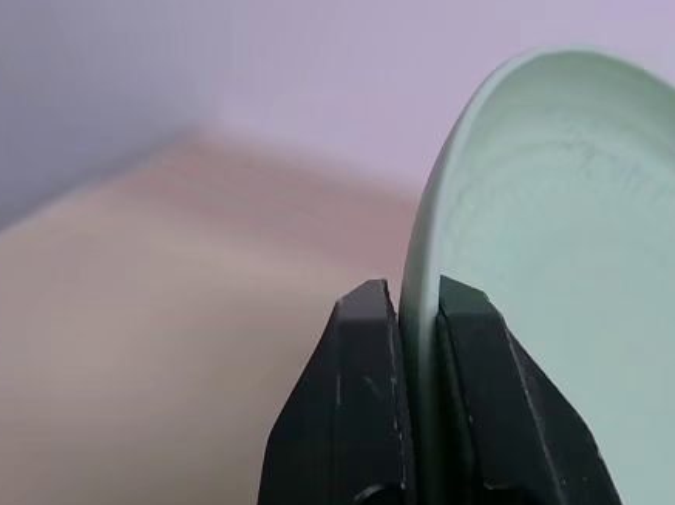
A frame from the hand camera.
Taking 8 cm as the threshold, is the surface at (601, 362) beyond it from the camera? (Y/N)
Y.
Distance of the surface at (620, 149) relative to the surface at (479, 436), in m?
0.139 m.
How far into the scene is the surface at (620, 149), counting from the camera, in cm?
17.5 cm.
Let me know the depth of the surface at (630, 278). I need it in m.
0.165 m.
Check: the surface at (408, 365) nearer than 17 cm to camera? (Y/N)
Y.
